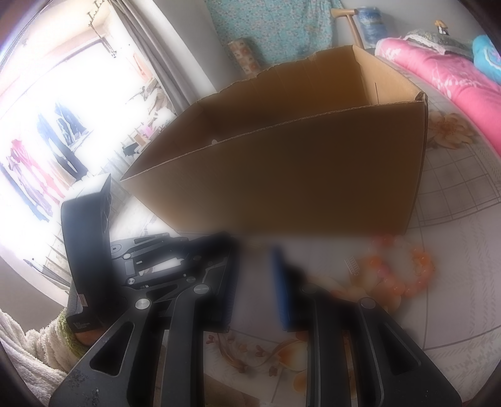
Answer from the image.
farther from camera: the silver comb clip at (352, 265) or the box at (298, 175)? silver comb clip
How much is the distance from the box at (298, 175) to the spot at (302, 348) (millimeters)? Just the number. 117
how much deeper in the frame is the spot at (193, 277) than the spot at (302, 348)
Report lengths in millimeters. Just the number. 30
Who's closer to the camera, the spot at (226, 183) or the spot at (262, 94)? spot at (226, 183)
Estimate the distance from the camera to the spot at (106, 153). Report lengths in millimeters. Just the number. 1788
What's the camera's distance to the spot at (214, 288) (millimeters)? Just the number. 80
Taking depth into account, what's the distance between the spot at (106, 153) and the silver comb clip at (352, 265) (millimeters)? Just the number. 2624
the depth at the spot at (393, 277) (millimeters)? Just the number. 102
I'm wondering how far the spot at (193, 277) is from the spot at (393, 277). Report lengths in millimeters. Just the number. 147
